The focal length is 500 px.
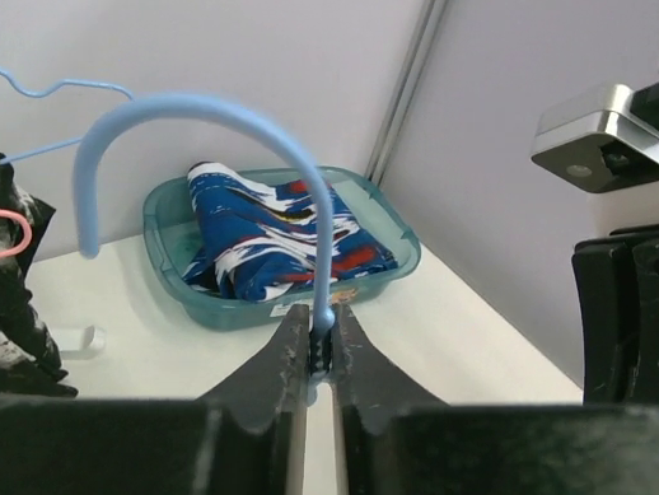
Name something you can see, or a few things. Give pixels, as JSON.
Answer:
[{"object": "hook", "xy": [196, 112]}]

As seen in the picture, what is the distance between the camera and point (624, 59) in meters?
0.64

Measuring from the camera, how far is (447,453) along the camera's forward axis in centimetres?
3.5

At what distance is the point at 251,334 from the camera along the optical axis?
64.3 centimetres

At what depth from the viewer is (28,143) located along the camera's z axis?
543 millimetres

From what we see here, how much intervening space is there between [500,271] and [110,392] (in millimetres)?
636

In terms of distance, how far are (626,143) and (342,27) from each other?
23.94 inches

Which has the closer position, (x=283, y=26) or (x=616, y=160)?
(x=616, y=160)

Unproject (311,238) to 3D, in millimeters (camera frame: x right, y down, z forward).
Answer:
(-27, -12, 713)

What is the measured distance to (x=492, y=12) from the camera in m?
0.75

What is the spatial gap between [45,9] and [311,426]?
509 millimetres

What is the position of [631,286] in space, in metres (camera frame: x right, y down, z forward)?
(0.119, 0.016, 0.195)

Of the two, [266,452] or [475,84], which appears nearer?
[266,452]

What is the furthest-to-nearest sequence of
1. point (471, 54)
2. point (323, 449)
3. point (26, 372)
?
point (471, 54)
point (323, 449)
point (26, 372)

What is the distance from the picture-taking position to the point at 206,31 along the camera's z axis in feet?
1.94

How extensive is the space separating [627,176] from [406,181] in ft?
2.53

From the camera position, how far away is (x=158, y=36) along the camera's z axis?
0.56 m

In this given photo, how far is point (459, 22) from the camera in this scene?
795 mm
